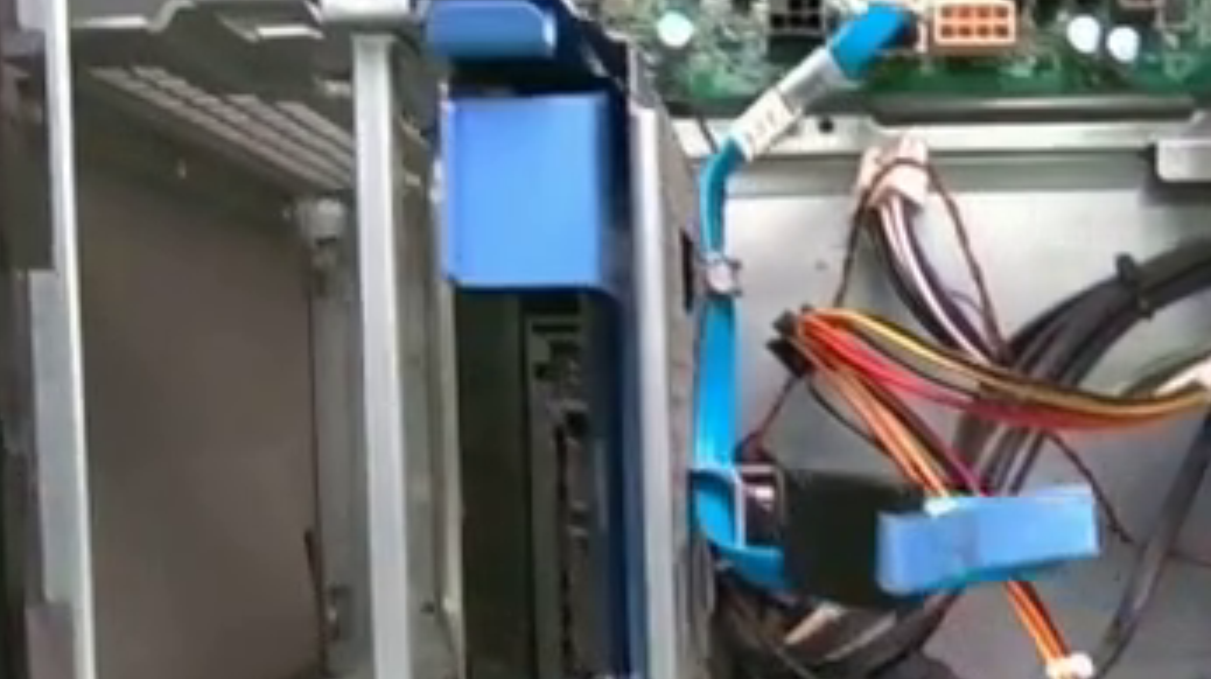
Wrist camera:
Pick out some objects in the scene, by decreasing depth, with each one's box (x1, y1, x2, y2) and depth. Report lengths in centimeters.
blue plastic latch: [441, 91, 626, 294]; 19.2 cm
blue plastic latch: [875, 483, 1099, 598]; 14.9 cm

